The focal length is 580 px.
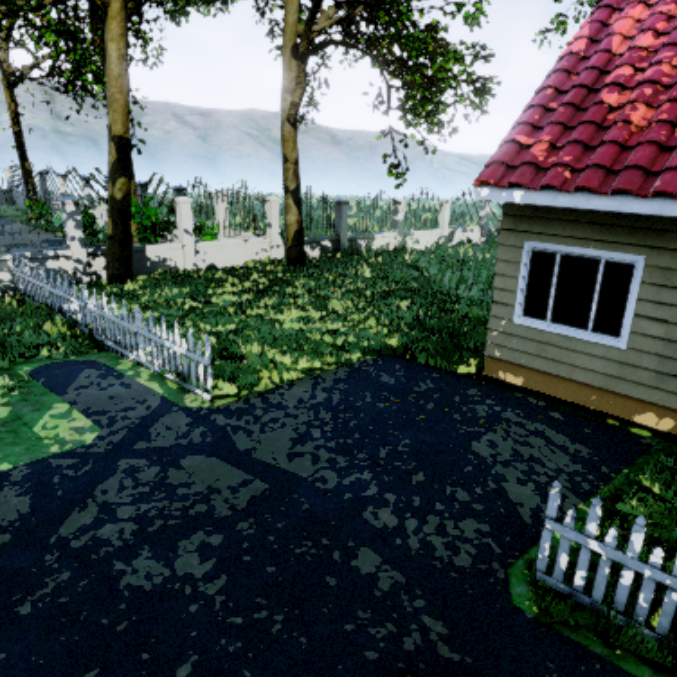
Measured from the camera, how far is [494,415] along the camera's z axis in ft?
28.7

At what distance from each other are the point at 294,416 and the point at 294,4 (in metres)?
13.2

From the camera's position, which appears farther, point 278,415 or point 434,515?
point 278,415

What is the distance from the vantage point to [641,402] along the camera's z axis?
8560mm

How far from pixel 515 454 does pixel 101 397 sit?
6532 mm

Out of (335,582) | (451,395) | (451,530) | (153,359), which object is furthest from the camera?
(153,359)

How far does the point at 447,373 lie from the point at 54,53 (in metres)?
16.1

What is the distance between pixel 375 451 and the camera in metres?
7.66

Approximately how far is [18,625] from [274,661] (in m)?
2.24

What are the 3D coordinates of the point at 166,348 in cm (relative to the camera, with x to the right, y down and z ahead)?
(-290, 23, 1010)

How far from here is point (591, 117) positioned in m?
9.00

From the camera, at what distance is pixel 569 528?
15.7 feet

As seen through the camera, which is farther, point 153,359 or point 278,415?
point 153,359

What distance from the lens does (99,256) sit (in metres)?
17.4

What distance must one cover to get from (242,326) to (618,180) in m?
7.71

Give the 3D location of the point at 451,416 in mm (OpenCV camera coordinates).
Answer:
(1745, 1233, 8680)

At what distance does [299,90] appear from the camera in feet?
57.6

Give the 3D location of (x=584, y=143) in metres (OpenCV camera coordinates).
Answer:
(3.72, -2.88, 8.83)

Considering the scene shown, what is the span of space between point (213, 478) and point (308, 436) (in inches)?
62.0

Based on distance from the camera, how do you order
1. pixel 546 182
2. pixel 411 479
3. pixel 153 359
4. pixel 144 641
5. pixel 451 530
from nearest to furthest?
1. pixel 144 641
2. pixel 451 530
3. pixel 411 479
4. pixel 546 182
5. pixel 153 359

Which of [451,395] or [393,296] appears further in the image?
[393,296]

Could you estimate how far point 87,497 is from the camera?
6.65 m

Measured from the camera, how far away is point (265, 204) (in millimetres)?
20969
